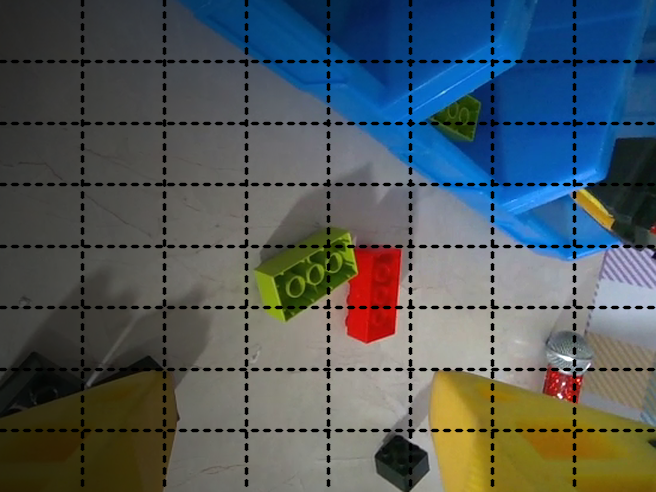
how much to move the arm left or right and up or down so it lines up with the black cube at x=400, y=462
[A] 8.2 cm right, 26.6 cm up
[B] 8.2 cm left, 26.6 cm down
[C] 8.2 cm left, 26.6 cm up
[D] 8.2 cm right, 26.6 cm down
[D] 8.2 cm right, 26.6 cm down
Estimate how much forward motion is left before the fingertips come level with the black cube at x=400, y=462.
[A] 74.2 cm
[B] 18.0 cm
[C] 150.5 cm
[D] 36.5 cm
[B] 18.0 cm
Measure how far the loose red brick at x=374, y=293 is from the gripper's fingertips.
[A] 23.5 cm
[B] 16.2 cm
[A] 23.5 cm
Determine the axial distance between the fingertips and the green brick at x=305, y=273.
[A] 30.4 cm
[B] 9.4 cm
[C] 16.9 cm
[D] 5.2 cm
[C] 16.9 cm
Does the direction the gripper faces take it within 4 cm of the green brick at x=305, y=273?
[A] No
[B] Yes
[A] No
